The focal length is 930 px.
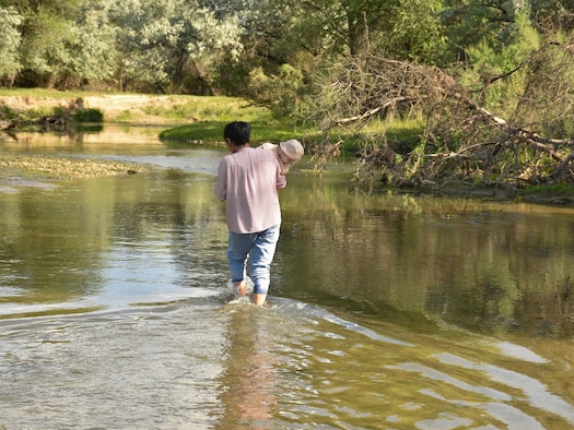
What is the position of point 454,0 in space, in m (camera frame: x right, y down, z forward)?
(7.40, -9.50, 41.10)

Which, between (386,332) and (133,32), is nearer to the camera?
(386,332)

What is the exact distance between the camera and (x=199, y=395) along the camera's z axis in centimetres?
613

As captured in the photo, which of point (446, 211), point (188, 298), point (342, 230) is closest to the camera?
point (188, 298)

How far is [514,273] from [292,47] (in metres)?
35.9

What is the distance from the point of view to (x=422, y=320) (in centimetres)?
872

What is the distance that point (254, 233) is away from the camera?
28.7ft

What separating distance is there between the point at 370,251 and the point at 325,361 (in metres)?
5.82

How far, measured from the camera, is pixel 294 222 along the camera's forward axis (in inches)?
630

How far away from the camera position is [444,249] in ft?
43.1

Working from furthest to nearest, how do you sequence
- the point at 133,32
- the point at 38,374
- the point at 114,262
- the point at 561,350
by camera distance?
the point at 133,32, the point at 114,262, the point at 561,350, the point at 38,374

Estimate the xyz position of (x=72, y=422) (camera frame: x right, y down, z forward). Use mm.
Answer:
(-1272, 1236, 5496)

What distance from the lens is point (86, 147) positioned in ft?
111

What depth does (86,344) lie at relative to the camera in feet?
24.1

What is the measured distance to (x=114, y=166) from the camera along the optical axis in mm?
25742

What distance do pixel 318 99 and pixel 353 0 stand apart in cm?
2014

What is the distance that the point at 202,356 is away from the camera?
23.3ft

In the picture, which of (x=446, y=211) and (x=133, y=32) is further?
(x=133, y=32)

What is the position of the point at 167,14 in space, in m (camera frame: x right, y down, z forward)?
(-8.41, -14.16, 65.38)

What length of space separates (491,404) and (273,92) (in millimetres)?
37373

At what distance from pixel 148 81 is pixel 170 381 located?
58065mm

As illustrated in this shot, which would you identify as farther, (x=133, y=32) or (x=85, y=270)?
(x=133, y=32)

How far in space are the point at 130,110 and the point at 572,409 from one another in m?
52.9
